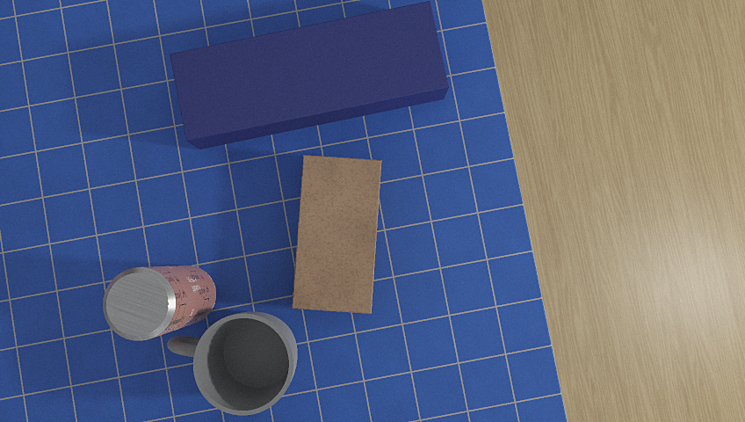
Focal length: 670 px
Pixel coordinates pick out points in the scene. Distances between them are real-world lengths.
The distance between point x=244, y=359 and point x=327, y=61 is 0.28 m.
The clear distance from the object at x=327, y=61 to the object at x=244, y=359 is 0.15 m.
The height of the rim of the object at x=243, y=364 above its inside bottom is 0.07 m.
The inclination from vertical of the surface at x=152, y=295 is 90 degrees.
